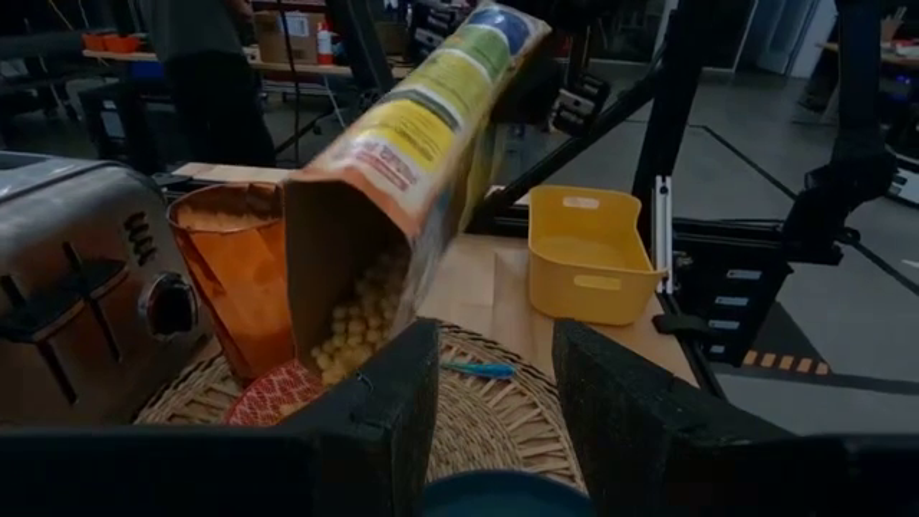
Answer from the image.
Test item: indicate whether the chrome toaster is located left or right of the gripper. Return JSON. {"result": "left"}
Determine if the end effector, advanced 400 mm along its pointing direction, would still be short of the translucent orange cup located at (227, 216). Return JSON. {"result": false}
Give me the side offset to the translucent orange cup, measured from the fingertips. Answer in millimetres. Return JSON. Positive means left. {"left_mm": 193}
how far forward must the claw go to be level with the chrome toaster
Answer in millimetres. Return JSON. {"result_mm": 187}
